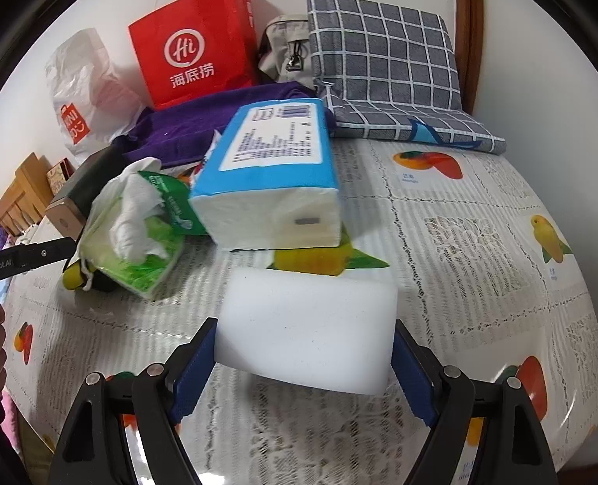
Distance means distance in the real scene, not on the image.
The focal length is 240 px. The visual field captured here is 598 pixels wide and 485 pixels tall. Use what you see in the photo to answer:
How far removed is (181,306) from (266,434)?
9.9 cm

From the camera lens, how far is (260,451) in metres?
0.086

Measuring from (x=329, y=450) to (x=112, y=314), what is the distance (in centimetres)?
18.3

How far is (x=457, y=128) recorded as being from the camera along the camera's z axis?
24.0cm

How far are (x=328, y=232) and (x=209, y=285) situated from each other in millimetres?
88

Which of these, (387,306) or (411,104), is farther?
(411,104)

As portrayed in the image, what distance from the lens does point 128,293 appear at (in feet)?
0.512

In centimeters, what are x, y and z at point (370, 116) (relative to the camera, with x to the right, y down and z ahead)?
(8.5, -15.5, 25.4)

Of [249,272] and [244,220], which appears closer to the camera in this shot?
[249,272]

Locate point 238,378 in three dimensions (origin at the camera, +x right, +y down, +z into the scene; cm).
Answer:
(-3.4, 7.5, 11.4)

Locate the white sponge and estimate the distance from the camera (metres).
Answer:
(307,327), 0.093 metres

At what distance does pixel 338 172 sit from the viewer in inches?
8.73

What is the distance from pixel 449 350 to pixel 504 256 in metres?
0.103

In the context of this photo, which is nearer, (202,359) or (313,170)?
(202,359)

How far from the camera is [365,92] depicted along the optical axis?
32.4 cm

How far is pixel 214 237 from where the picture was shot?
15.9cm

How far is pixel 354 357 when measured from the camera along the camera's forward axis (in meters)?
0.085

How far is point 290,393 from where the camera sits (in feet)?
0.353
